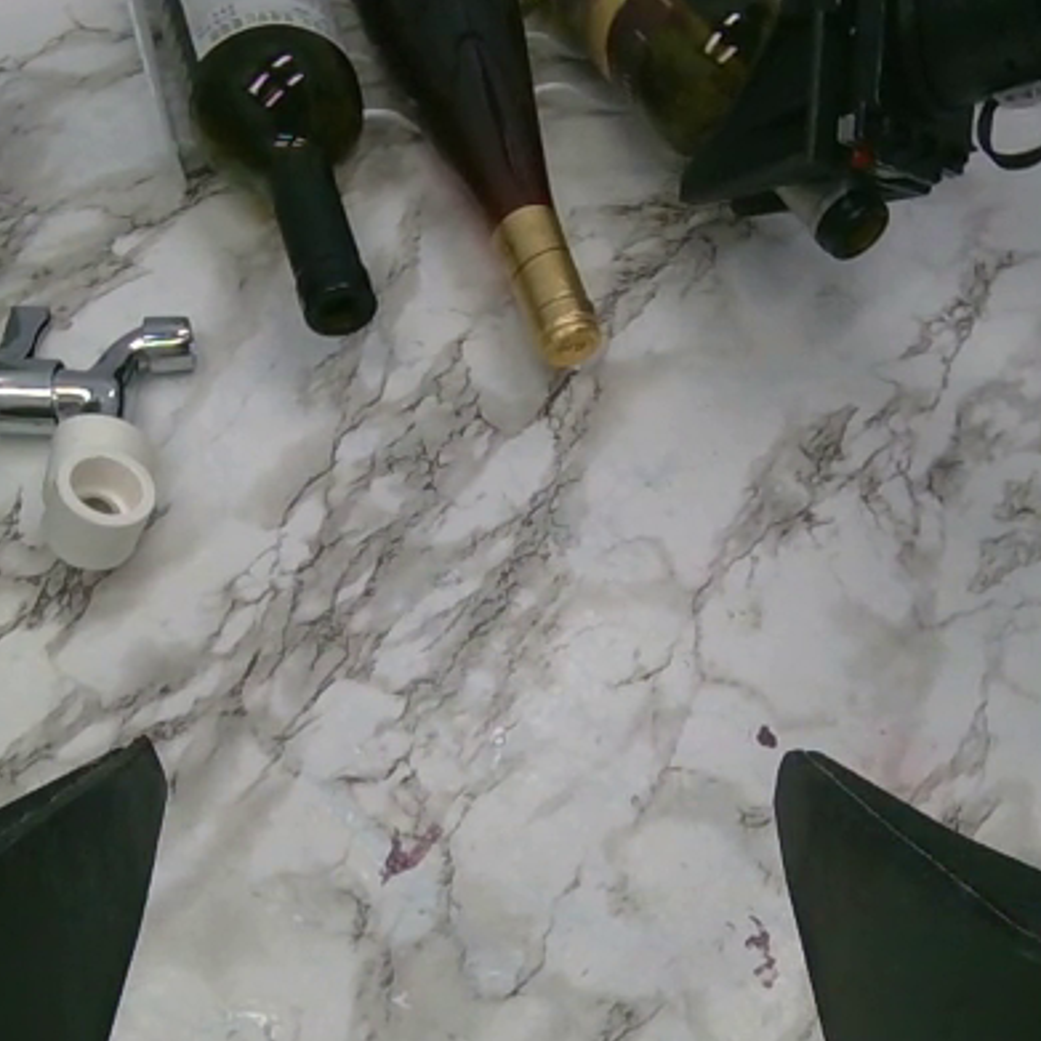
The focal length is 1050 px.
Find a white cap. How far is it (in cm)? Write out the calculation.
Pixel: (99, 485)
Endpoints: (99, 416), (99, 568)
Size in the image = 568 - 416 = 152 px
Physical size: about 5.7 cm
Depth = focal length * physical size / size in the image = 1050 * 5.7 / 152 = 39.4 cm
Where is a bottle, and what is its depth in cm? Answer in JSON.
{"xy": [278, 99], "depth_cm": 42.0}
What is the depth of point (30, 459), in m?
0.420
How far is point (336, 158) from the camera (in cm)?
43.8
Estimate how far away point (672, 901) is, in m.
0.384
